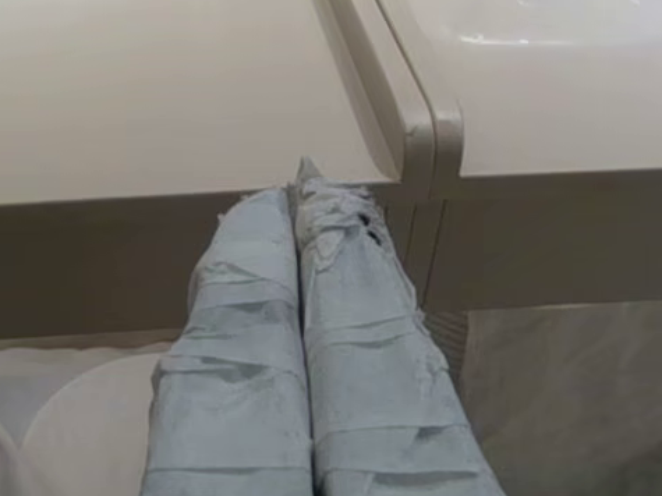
Query: If you measured from the camera, would the surface at x=634, y=376 or the surface at x=22, y=335 be closer?
Result: surface at x=22, y=335
Query: Which lies at the greater depth: the surface at x=540, y=112 or the surface at x=489, y=16?
Result: surface at x=489, y=16
Query: Is the surface at x=491, y=272 less than 40 centimetres away from where the picture was taken?
Result: nope
Query: distance the surface at x=491, y=272 and the surface at x=6, y=43
I need it in centimeters. Number only.
Result: 31.6
Query: The surface at x=6, y=43 — depth? I need it in centimeters. Number only.
Result: 52.3
Query: Say the depth of the surface at x=470, y=269. I need it in centimeters. Number only.
Result: 50.1
